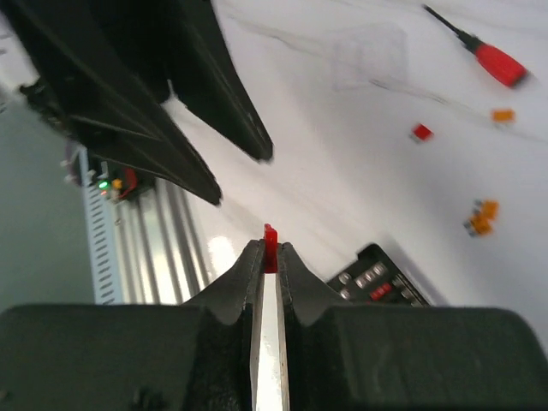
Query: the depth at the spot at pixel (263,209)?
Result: It's 15.7 in away.
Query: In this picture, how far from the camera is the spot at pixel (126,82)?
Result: Somewhere near 5.0 in.
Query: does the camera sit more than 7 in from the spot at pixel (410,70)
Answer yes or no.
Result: Yes
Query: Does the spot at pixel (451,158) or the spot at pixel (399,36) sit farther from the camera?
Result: The spot at pixel (399,36) is more distant.
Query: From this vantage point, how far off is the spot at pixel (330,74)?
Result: The spot at pixel (330,74) sits about 17.2 in away.
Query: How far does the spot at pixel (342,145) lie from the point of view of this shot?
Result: Close to 15.5 in.
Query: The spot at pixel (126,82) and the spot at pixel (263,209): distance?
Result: Around 11.0 in, point to point.
